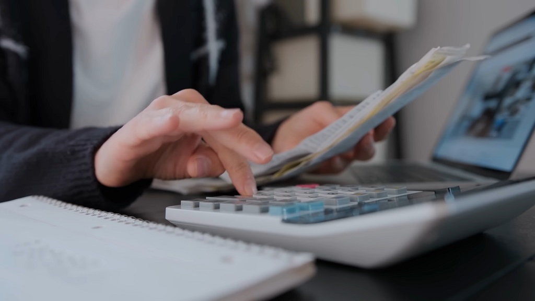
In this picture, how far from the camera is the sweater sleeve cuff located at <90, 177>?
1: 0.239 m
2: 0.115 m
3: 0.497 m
3
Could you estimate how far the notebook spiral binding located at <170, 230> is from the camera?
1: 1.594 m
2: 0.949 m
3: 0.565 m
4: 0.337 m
4
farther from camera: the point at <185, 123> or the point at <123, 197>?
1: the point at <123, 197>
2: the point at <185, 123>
1
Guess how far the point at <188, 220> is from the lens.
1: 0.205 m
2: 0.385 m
2
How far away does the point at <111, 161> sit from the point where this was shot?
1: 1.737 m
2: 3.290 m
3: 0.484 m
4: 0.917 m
3
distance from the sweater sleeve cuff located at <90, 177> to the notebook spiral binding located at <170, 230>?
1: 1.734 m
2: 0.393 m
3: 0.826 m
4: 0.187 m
4
